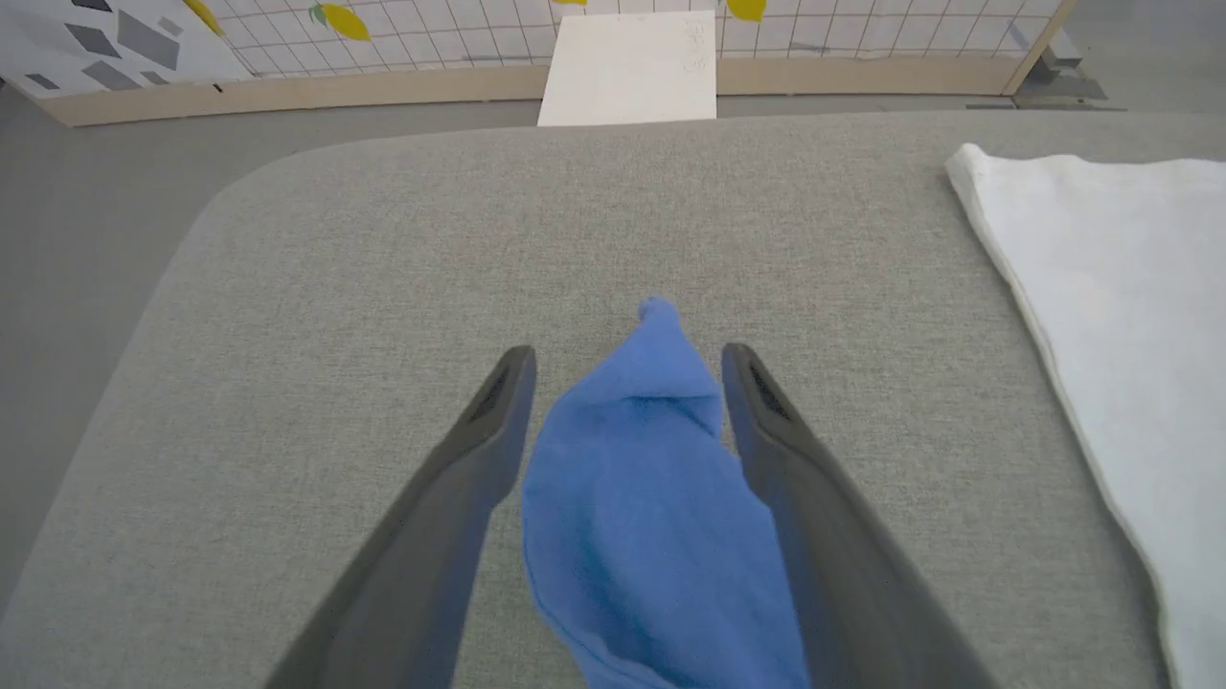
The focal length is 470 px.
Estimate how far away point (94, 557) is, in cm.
20.6
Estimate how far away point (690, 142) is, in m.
0.275
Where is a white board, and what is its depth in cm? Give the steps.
Location: (627, 67)
Edge pixels: (549, 71), (715, 65)
Size in pixels = sqrt((715 - 549)^2 + (71 - 65)^2) = 166 px
Real size ≈ 23.0 cm
Distance from the camera = focal length * real size / size in pixels = 470 * 23.0 / 166 = 65.1 cm
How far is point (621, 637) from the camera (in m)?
0.149
